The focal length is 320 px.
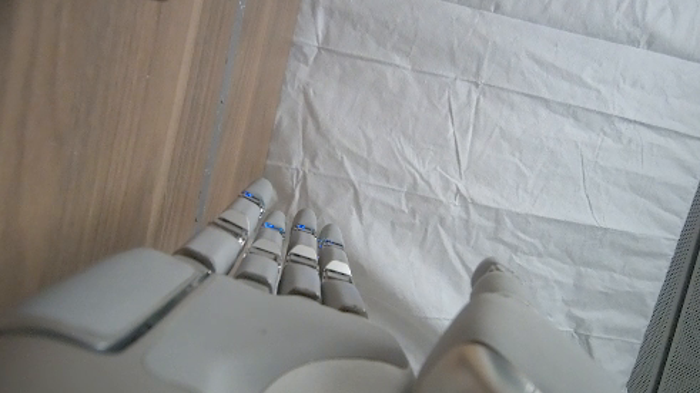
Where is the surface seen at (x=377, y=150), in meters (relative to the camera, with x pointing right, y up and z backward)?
(0.049, 0.075, -0.568)

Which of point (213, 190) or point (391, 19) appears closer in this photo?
point (213, 190)

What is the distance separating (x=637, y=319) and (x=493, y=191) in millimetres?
418

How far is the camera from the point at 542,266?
613 millimetres

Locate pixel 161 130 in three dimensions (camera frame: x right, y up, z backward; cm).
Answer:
(-12.3, 3.9, -21.1)

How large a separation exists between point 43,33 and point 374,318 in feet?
1.88

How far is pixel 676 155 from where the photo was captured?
61.6 cm

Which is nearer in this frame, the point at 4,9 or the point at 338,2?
the point at 4,9

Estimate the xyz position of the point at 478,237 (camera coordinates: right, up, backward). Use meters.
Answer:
(0.243, -0.072, -0.592)

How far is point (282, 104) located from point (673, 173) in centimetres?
76.2

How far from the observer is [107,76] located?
0.16 metres

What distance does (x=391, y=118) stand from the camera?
0.57 m

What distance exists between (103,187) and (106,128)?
0.093 feet

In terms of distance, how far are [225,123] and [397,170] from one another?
32.3 centimetres

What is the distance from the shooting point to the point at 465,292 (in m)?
0.60

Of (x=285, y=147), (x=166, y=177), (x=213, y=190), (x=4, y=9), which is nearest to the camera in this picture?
(x=4, y=9)

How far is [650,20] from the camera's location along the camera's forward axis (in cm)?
59.5

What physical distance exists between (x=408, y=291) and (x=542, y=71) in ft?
1.46

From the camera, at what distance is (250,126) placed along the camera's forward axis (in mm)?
415

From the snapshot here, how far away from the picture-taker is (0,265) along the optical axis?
0.395 ft

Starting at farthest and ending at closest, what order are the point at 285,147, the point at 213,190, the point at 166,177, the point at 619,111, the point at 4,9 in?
the point at 619,111 > the point at 285,147 > the point at 213,190 > the point at 166,177 > the point at 4,9

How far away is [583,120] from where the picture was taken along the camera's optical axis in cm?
59.9

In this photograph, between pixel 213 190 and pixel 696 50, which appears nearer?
pixel 213 190
